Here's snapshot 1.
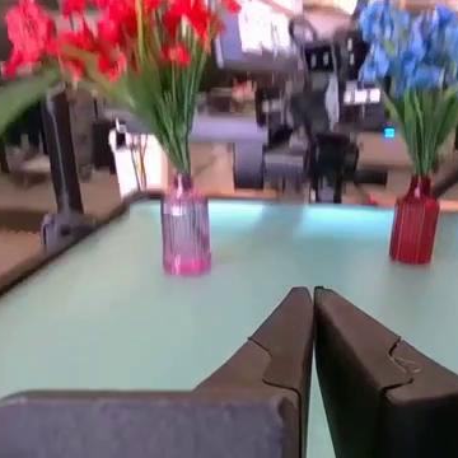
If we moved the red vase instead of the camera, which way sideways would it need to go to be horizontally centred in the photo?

left

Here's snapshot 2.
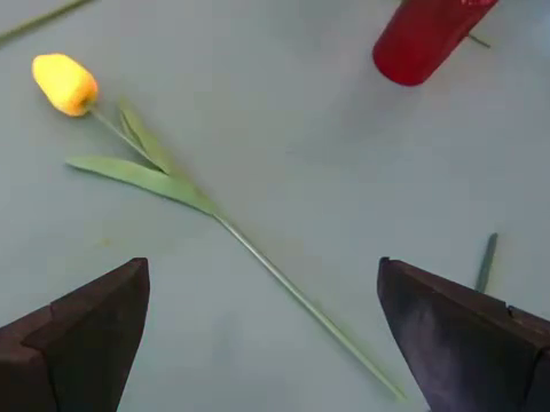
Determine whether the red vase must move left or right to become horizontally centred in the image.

left

